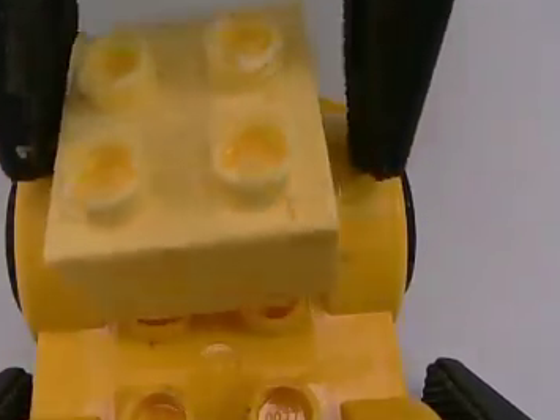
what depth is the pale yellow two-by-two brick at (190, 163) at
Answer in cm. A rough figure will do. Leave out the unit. 7
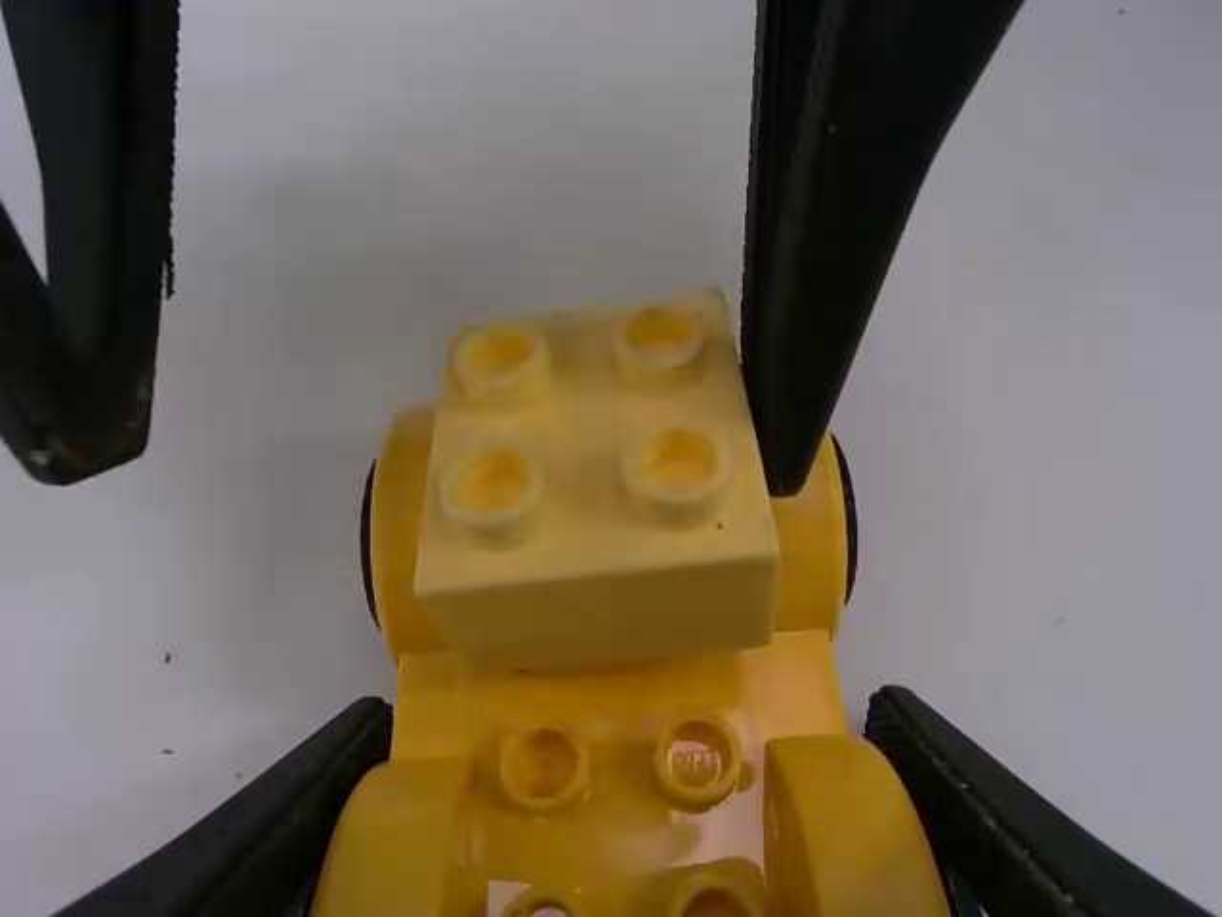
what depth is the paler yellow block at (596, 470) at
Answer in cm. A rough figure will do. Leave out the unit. 7
